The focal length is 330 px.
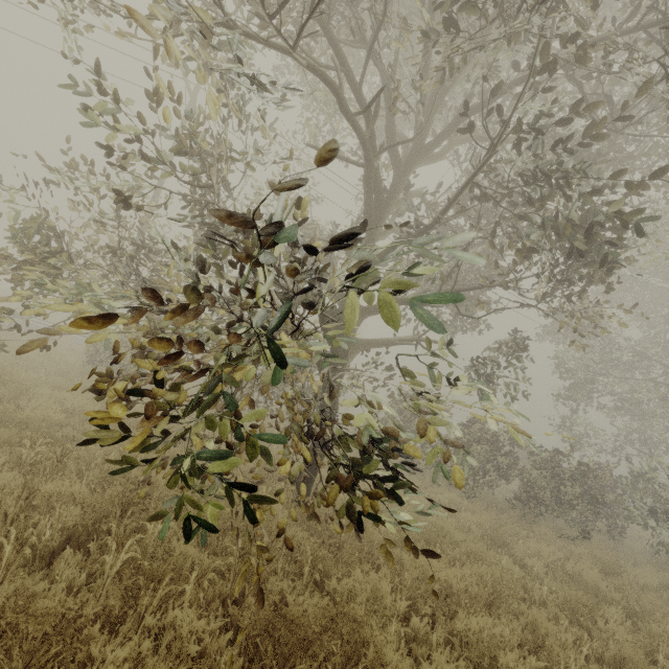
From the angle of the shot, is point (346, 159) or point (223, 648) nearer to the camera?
point (223, 648)

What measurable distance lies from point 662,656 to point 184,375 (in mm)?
7858

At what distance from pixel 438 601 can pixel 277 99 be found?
651cm

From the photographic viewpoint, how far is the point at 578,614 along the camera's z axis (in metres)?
5.66

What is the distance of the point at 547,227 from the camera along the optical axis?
4711 millimetres

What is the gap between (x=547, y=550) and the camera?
26.0ft

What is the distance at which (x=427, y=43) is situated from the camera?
4199 mm

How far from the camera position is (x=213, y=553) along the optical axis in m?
4.15

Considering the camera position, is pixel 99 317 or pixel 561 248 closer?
pixel 99 317

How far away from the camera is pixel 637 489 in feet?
39.5

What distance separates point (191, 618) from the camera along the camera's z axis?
2.76 metres

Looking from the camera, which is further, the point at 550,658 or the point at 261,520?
the point at 550,658

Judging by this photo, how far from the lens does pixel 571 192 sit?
4.44 m

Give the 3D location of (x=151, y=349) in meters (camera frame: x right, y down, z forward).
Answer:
(-3.86, 0.32, 7.04)

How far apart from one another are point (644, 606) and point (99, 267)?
11.9 metres

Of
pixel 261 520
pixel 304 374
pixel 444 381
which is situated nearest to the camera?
pixel 304 374

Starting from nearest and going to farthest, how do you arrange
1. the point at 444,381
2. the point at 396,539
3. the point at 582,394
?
1. the point at 396,539
2. the point at 582,394
3. the point at 444,381

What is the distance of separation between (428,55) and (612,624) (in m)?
10.3

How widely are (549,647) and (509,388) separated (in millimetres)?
5563

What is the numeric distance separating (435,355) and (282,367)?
2.65 meters

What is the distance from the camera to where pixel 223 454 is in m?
1.79

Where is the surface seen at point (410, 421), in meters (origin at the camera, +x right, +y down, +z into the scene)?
(3.00, 3.46, 13.26)

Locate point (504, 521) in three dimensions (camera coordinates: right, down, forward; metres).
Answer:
(5.34, 5.86, 10.51)
